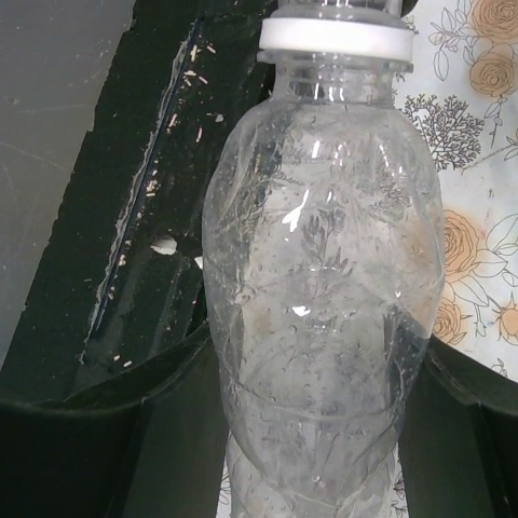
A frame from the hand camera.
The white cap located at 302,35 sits 7.4cm from the camera.
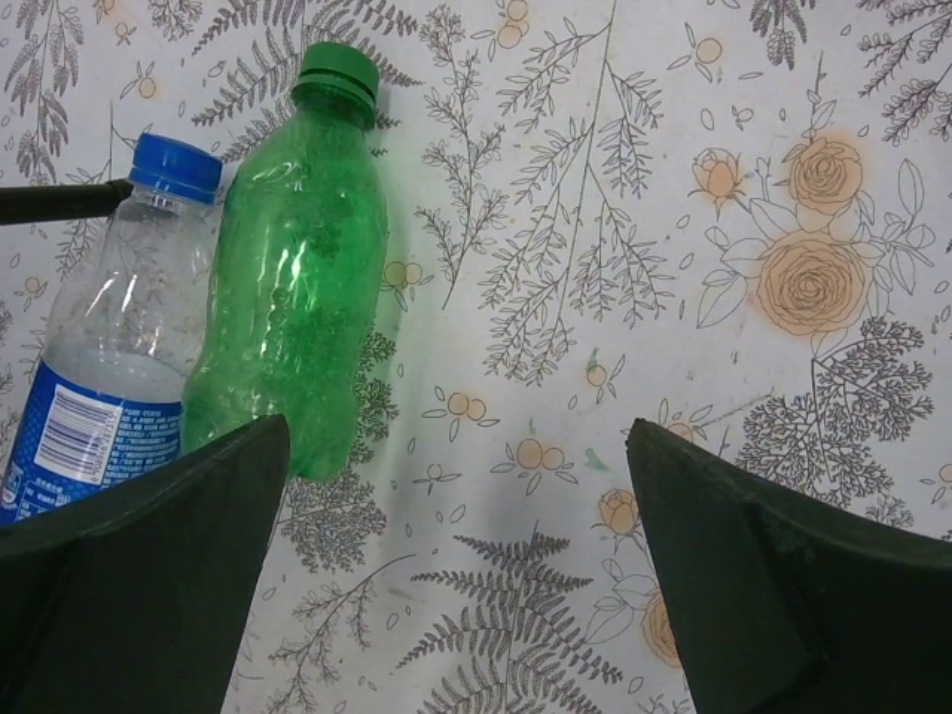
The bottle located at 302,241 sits 19.5cm from the camera.
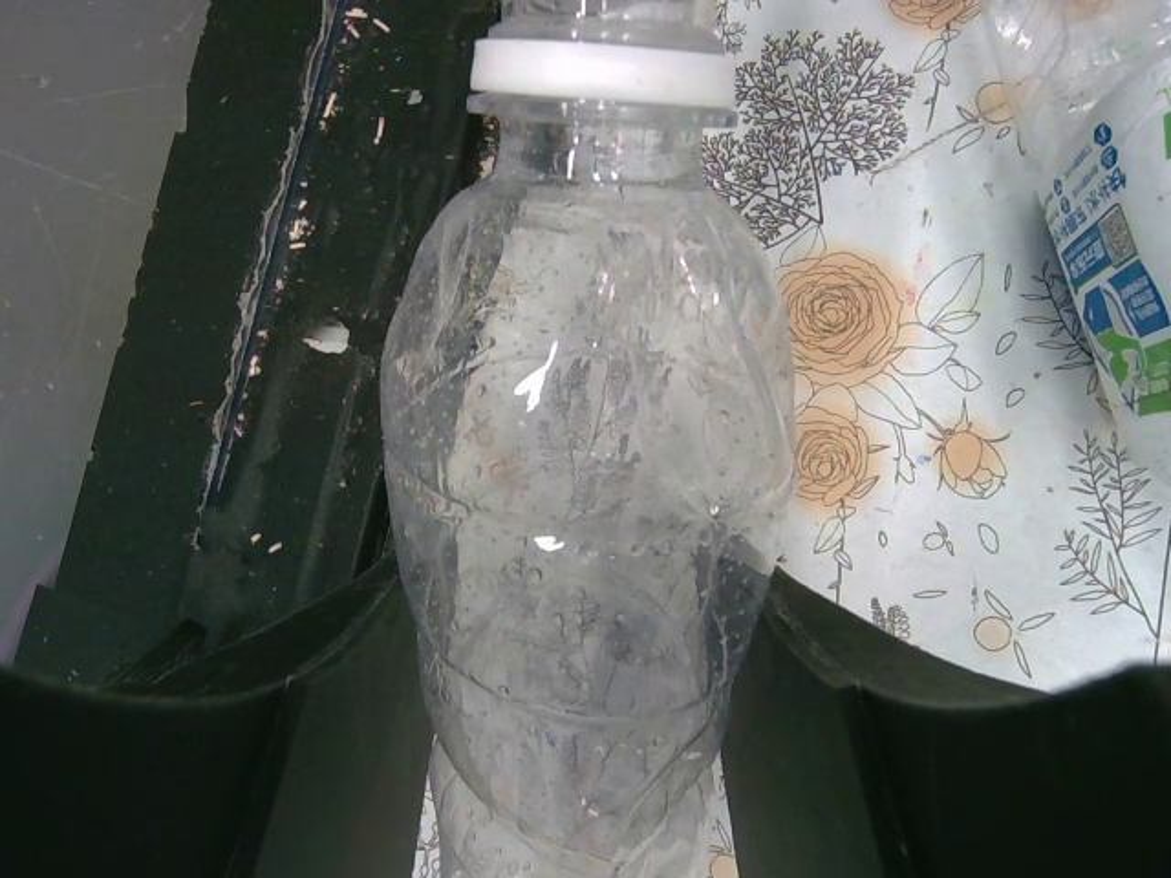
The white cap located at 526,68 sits 7.5cm from the camera.
